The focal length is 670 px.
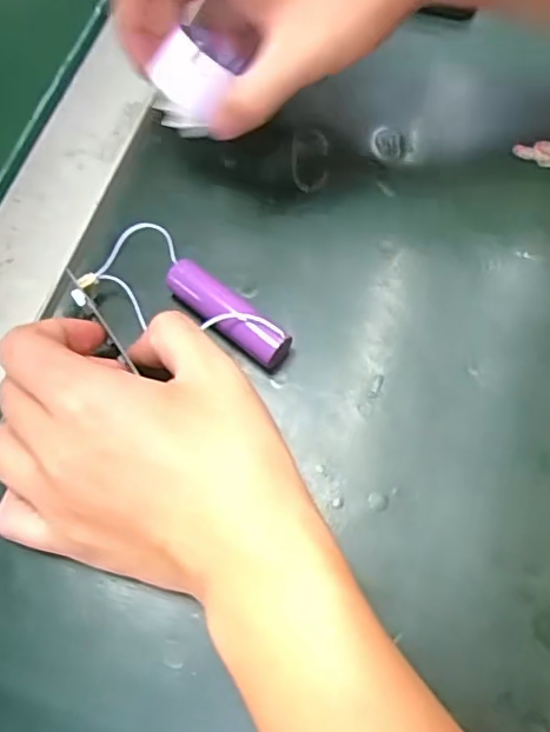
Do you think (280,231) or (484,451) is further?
(280,231)

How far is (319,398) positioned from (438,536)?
0.255 feet

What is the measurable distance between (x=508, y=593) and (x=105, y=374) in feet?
0.597

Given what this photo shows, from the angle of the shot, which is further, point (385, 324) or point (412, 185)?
point (412, 185)

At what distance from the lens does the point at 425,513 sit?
289mm

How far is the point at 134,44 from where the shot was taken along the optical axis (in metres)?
0.310

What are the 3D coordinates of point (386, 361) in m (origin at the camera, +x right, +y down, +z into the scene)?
(0.052, -0.002, 0.313)

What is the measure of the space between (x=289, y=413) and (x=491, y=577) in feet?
0.355

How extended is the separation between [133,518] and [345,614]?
0.081 metres

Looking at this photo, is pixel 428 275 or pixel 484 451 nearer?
pixel 484 451

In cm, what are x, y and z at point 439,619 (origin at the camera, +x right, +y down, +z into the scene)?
(6.6, 10.1, 27.1)

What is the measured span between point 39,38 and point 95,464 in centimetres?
109.1

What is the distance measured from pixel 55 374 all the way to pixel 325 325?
130mm

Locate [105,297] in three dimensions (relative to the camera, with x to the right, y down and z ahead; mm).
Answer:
(-83, -34, 329)

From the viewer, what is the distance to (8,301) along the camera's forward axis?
1.061 feet

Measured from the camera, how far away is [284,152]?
35.4 cm

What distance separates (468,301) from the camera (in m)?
0.324

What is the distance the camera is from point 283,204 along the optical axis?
1.134ft

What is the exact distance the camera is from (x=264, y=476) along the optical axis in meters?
0.246

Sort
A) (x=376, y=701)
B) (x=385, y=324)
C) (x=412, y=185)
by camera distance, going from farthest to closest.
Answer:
(x=412, y=185), (x=385, y=324), (x=376, y=701)

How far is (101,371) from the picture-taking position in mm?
249

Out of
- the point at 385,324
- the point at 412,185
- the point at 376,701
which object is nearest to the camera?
the point at 376,701

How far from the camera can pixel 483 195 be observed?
1.142ft
